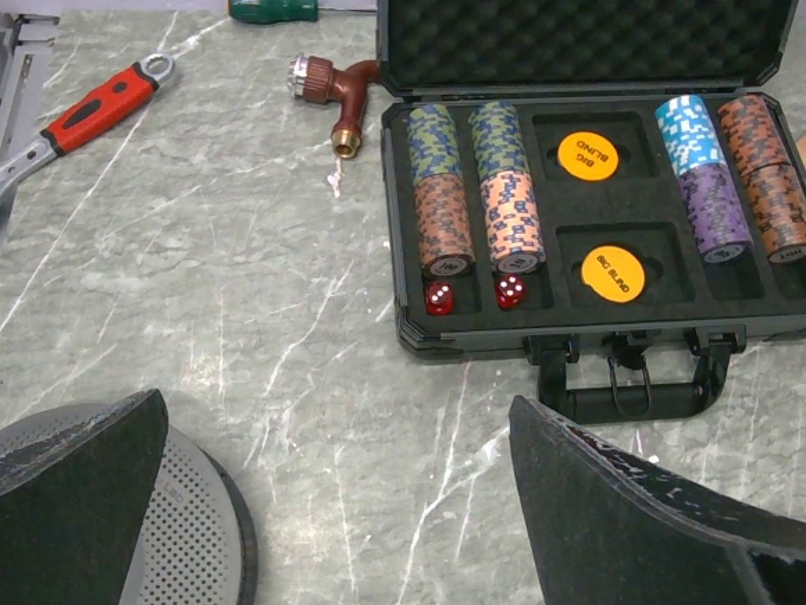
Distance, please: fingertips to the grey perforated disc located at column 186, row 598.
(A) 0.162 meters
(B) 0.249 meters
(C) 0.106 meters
B
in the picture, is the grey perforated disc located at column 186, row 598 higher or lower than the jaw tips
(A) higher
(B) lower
B
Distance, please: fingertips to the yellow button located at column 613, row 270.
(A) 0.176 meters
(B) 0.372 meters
B
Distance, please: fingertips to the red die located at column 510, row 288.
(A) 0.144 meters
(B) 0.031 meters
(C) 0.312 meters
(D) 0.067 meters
C
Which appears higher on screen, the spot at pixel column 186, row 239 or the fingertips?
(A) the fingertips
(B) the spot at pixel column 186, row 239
B
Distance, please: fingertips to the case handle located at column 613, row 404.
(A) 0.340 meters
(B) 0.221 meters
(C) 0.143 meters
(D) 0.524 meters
A
